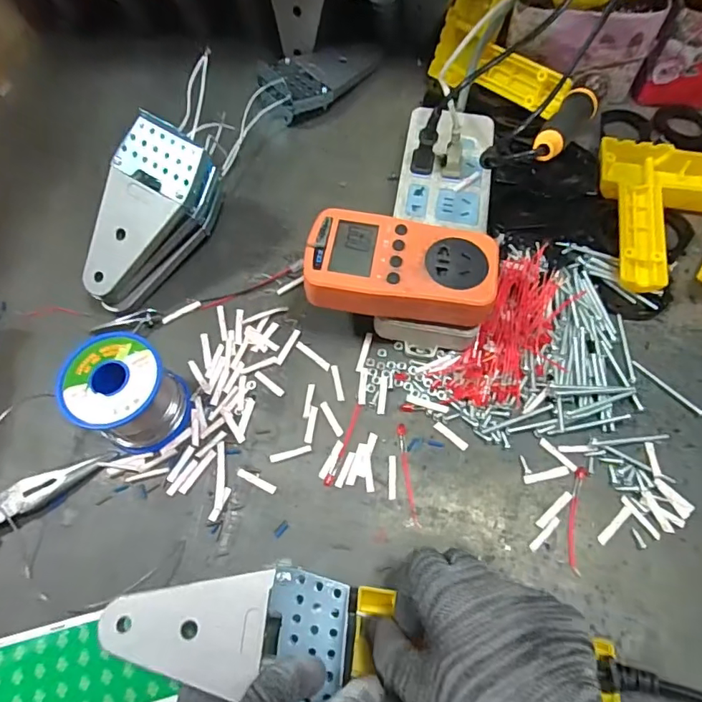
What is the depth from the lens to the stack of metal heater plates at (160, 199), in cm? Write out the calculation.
Edge pixels: (189, 138), (104, 309)
True size across the line of sight ≈ 15.0 cm
Size in the image = sqrt((189 - 104)^2 + (309 - 138)^2) = 191 px
Focal length ≈ 500 px
Depth = focal length * true size / size in the image = 500 * 15.0 / 191 = 39.3 cm
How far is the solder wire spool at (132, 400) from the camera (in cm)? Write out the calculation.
Edge pixels: (55, 394), (191, 394)
True size across the line of sight ≈ 9.4 cm
Size in the image = 191 - 55 = 136 px
Depth = focal length * true size / size in the image = 500 * 9.4 / 136 = 34.6 cm
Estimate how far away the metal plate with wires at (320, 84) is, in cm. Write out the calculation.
Edge pixels: (261, 99), (380, 60)
True size across the line of sight ≈ 12.8 cm
Size in the image = sqrt((380 - 261)^2 + (99 - 60)^2) = 125 px
Depth = focal length * true size / size in the image = 500 * 12.8 / 125 = 51.2 cm
